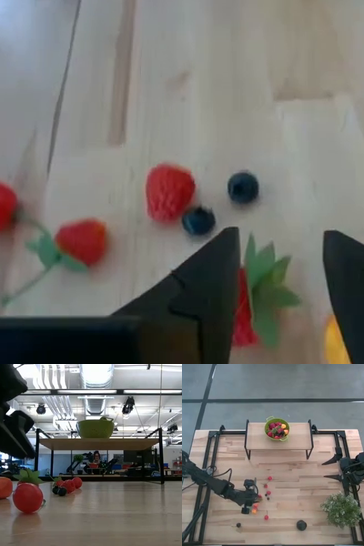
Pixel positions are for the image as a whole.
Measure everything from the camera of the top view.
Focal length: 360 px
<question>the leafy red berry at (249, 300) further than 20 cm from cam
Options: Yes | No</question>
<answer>No</answer>
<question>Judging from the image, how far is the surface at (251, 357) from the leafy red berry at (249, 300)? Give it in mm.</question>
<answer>24 mm</answer>
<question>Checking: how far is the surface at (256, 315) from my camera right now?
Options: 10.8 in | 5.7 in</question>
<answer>5.7 in</answer>
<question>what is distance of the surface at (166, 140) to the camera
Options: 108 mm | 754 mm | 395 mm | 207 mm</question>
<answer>207 mm</answer>
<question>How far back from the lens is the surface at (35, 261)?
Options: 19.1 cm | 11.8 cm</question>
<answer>19.1 cm</answer>
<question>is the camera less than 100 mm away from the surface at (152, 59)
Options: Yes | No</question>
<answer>No</answer>
